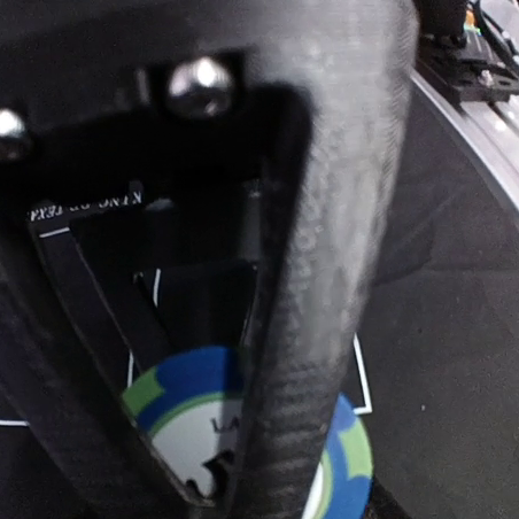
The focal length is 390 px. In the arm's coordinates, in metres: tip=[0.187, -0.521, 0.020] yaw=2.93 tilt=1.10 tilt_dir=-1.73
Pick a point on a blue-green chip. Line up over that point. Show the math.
Blue-green chip: pixel (339, 472)
Spot straight below the gripper: (243, 468)
Error right in the picture: about 0.019 m
Error up in the picture: about -0.008 m
Picture right, in the arm's axes = (cos(yaw), sin(yaw)) = (cos(2.93), sin(2.93)) = (-0.978, 0.210)
Picture up, in the arm's axes = (-sin(yaw), cos(yaw)) = (-0.210, -0.978)
Move = error right * picture right + error up * picture up = 0.019 * (-0.978, 0.210) + (-0.008) * (-0.210, -0.978) = (-0.017, 0.012) m
Goal = tip + move = (0.187, -0.521) + (-0.017, 0.012) = (0.170, -0.509) m
Length of the move = sqrt((-0.017)^2 + 0.012^2) = 0.021 m
Lined up before moving (within 0.02 m)? 0.021 >= 0.02, so no
